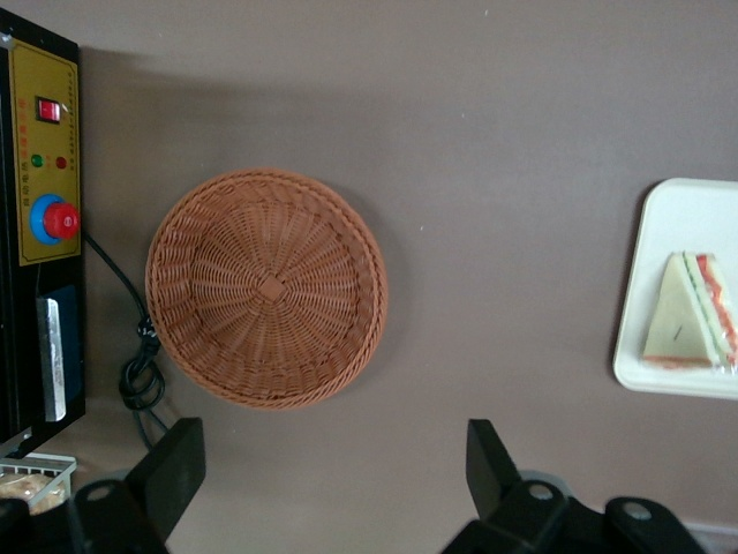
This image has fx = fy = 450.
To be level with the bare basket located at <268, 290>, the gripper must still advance 40.7 cm.
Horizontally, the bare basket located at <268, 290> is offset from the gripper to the left.
